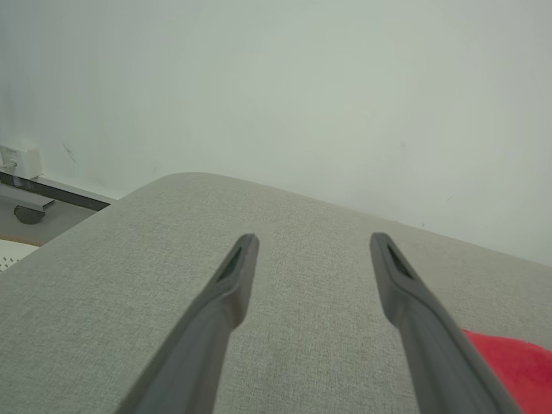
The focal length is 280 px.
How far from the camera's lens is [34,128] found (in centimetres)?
76.1

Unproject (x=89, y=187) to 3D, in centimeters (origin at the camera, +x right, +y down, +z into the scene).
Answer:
(-51.7, -5.6, 83.6)

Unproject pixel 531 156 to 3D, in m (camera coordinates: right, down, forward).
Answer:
(0.525, -0.104, 0.513)

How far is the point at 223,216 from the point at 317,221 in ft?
0.38

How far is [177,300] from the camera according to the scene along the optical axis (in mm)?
232

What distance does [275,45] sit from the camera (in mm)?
561

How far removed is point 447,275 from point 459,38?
1.437 feet

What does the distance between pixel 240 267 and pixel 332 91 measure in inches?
22.14

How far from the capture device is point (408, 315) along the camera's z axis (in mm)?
70

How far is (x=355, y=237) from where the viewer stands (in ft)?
1.10

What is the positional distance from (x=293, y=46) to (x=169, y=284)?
509mm

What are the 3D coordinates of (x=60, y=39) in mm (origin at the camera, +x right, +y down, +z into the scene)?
(-471, -366, 633)

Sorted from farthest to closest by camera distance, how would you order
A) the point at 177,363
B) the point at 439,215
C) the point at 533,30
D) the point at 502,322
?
the point at 439,215 > the point at 533,30 > the point at 502,322 > the point at 177,363

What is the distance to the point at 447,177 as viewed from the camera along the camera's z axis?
57.5 cm

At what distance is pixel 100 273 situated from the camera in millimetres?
249

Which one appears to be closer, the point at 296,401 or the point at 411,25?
the point at 296,401

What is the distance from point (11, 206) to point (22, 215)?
3.16 inches

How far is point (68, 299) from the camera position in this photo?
22.3cm

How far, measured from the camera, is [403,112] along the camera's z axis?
0.54 meters

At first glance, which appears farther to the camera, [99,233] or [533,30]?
[533,30]

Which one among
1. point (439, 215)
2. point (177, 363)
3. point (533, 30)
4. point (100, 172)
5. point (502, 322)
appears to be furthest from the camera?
point (100, 172)

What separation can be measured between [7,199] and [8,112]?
22.2 centimetres

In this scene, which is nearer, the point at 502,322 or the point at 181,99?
the point at 502,322
